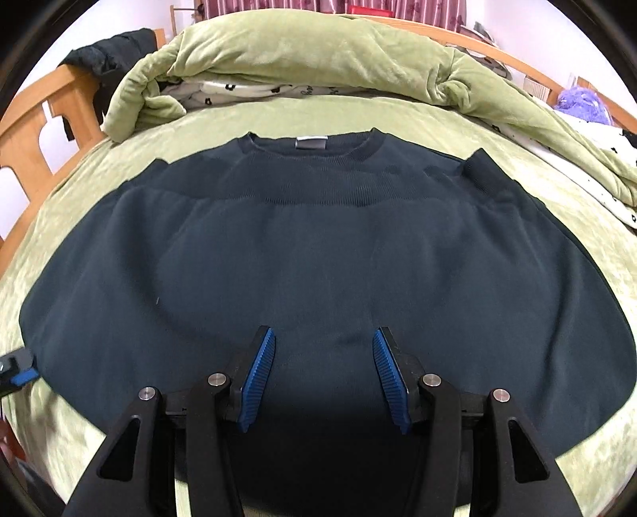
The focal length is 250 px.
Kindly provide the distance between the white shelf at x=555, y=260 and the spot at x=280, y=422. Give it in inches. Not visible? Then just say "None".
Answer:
None
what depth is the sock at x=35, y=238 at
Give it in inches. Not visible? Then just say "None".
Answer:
None
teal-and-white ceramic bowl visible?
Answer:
No.
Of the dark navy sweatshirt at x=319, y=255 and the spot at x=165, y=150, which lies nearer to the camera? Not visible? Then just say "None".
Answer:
The dark navy sweatshirt at x=319, y=255.
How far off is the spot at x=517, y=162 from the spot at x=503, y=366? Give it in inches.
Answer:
About 15.0 inches.
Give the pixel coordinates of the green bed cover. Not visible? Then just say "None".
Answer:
x=303, y=115
